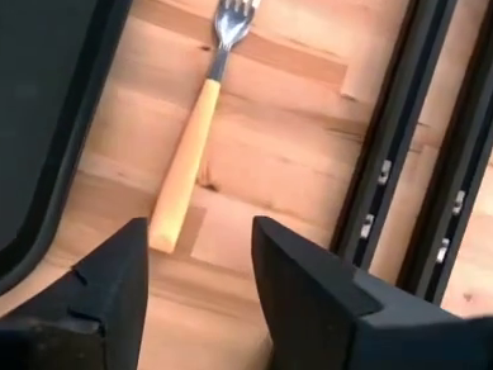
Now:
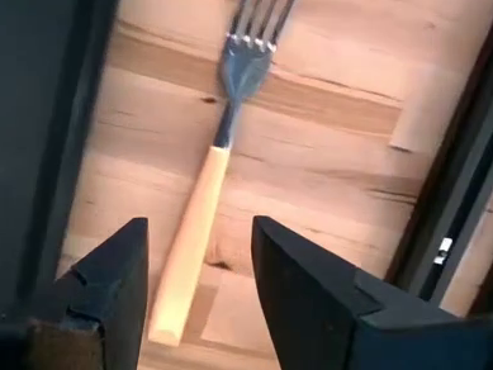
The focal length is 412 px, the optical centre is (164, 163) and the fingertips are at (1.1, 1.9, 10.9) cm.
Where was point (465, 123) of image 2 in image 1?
[393, 79]
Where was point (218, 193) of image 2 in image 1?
[209, 123]
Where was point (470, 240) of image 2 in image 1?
[400, 174]
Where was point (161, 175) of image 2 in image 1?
[165, 105]
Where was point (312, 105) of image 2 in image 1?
[282, 58]
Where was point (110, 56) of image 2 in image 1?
[132, 9]
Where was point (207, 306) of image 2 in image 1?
[197, 225]
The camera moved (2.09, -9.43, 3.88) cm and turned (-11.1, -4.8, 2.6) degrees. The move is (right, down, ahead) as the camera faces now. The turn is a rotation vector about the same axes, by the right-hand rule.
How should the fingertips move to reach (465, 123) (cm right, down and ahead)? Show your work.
In image 1: (393, 79)
Lens distortion: small
Corrected for the turn = (393, 79) rotated by (11.1, 4.8, -2.6) degrees = (451, -29)
Shift in y = -29 - 123 = -152 px
Pixels from centre = -29 - 163 = -192 px
Depth = (focal length * move down - pixels from centre * move ahead) / shift = (412 * (-9.43) - (-192) * 3.88) / (-152) = (-3885.16 - (-744.96)) / (-152) = -3140.2 / (-152) = 20.7 cm
Right of the camera ~ 15.3 cm
Down from the camera ~ -2.0 cm
From the fingertips = (right, down, depth) - fingertips = (15.3, -2.0, 20.7) - (1.1, 1.9, 10.9) = (14.2, -3.9, 9.8) cm
Would the fingertips close on that exact spot? no
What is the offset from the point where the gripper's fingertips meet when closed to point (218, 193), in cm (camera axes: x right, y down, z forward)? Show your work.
In image 1: (209, 123)
Lens distortion: small
Corrected for the turn = (209, 123) rotated by (11.1, 4.8, -2.6) degrees = (243, 36)
Shift in y = 36 - 193 = -157 px
Pixels from centre = 36 - 163 = -127 px
Depth = (focal length * move down - pixels from centre * move ahead) / shift = (412 * (-9.43) - (-127) * 3.88) / (-157) = (-3885.16 - (-492.76)) / (-157) = -3392.4 / (-157) = 21.6 cm
Right of the camera = (x - centre x) * depth / focal length = (218 - 164) * 21.6 / 412 = 2.8 cm
Down from the camera = (y - centre y) * depth / focal length = (193 - 163) * 21.6 / 412 = 1.6 cm
From the fingertips = (right, down, depth) - fingertips = (2.8, 1.6, 21.6) - (1.1, 1.9, 10.9) = (1.7, -0.3, 10.7) cm
Would the fingertips close on that exact spot? no
